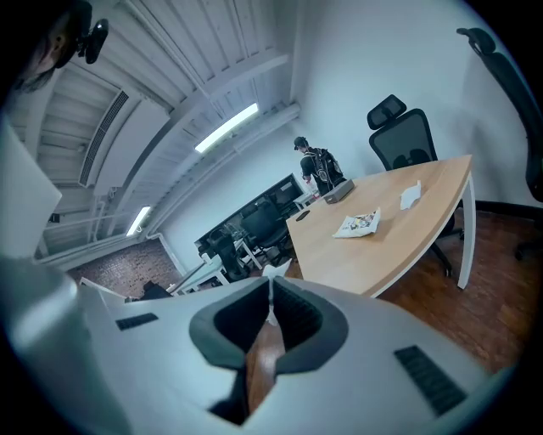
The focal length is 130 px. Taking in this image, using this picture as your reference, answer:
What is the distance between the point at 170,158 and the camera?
215.1cm

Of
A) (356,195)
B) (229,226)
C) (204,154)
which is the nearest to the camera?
(356,195)

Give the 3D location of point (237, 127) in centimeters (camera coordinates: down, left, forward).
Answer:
(-218.2, 84.4, 277.5)

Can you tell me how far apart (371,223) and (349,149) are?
2116mm

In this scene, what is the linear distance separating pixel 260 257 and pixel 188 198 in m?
2.757

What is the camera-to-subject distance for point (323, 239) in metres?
0.506

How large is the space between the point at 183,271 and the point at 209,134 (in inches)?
169.57

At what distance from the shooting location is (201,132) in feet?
7.032

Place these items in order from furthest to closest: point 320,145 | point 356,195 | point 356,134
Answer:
point 320,145, point 356,134, point 356,195

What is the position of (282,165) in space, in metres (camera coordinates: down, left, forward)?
(-1.298, -0.286, 3.174)

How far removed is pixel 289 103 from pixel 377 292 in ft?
11.180

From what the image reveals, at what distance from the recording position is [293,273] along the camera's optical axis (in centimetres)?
171.2

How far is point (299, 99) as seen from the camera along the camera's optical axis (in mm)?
2065

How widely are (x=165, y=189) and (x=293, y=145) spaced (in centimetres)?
369.3

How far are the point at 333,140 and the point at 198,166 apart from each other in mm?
3102

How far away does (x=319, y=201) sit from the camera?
1192 mm

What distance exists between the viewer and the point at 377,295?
0.199 meters

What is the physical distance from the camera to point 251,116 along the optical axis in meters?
2.663

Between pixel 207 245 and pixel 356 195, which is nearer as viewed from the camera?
pixel 356 195

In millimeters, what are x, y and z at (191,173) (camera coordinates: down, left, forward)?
(-1078, 2079, 2907)

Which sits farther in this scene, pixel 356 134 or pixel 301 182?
pixel 301 182

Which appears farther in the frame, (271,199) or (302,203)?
(271,199)

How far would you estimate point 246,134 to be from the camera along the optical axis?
2.527m
